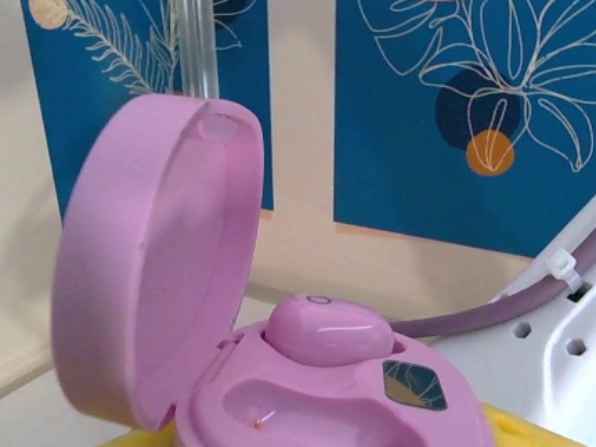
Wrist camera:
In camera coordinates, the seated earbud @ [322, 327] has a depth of 3 inches.
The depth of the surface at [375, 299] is 34 inches.
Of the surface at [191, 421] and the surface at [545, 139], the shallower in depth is the surface at [191, 421].
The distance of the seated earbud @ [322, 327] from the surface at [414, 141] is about 27 inches.
